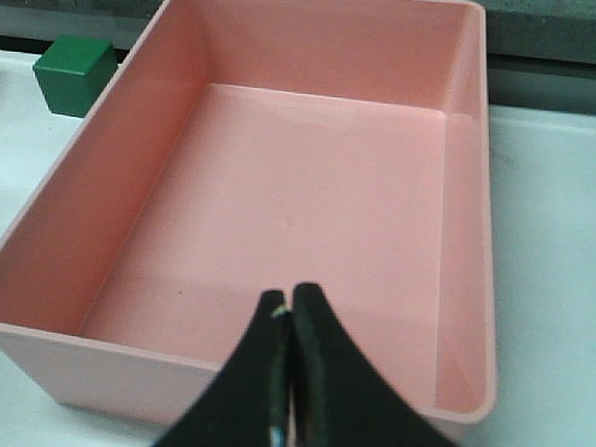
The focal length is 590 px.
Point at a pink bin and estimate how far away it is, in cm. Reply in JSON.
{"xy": [283, 136], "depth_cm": 49.3}
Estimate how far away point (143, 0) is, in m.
0.515
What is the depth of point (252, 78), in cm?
53.1
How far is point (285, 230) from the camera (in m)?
0.424
